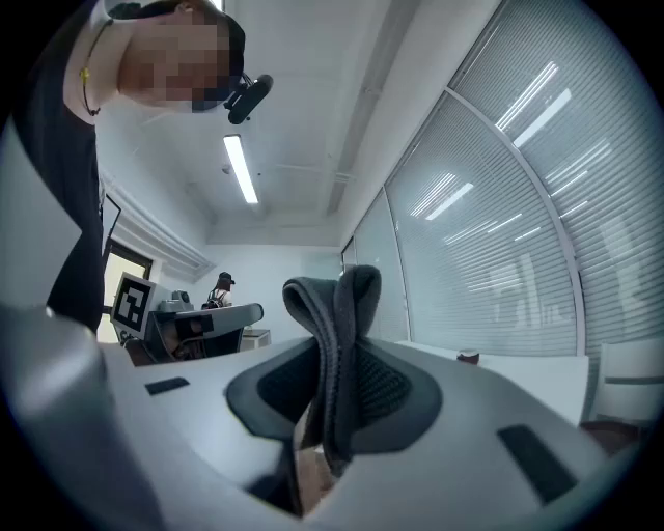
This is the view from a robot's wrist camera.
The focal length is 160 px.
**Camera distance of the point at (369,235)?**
1.89 metres.

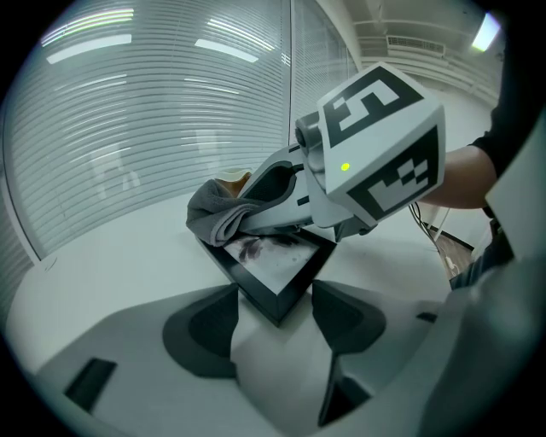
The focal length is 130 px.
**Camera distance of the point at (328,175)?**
0.07 metres.

